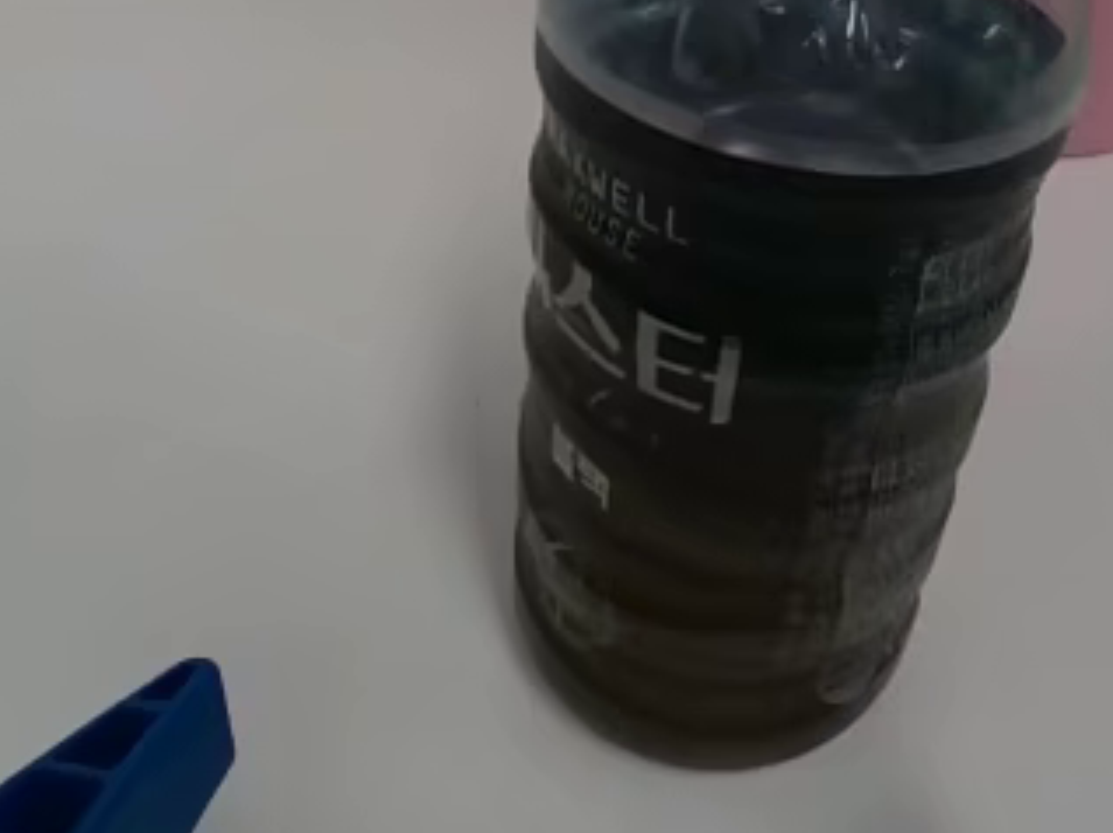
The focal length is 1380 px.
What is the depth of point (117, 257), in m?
0.305
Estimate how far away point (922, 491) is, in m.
0.194
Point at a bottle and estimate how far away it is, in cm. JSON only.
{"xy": [810, 71], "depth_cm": 14.8}
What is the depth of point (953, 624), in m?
0.250
